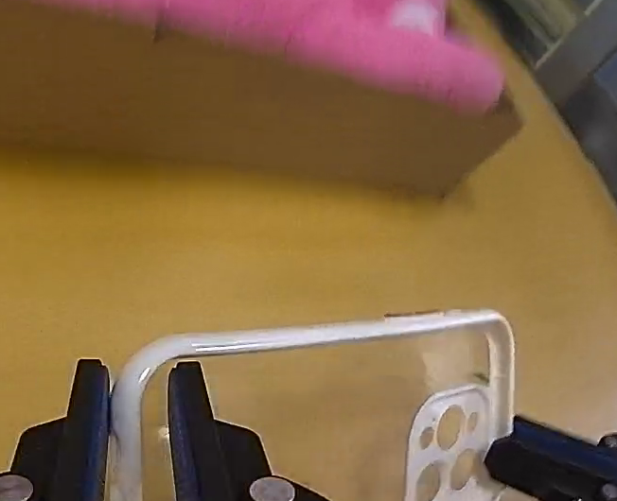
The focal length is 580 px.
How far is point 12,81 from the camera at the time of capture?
17.1cm

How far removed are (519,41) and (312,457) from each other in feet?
3.013

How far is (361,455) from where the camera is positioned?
0.235m

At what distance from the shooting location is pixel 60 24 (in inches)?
6.20

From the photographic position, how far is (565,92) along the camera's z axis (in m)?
0.880

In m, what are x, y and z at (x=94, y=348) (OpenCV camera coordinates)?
(-0.072, 0.034, 0.187)

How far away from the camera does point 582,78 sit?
2.816ft

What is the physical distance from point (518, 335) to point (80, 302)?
295 mm

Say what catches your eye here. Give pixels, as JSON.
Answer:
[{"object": "clear phone case", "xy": [320, 405]}]

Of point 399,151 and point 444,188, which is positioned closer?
point 399,151

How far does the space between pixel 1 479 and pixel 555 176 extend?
0.672 metres

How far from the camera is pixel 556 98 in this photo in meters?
0.891

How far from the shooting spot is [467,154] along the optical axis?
14.14 inches

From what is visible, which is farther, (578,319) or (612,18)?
(612,18)

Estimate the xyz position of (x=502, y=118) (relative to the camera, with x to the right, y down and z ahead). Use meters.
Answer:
(0.120, -0.075, 0.334)

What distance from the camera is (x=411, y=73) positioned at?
26.2 centimetres

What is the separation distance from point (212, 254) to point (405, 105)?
4.66 inches

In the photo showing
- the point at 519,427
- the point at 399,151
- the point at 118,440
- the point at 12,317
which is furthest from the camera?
the point at 399,151
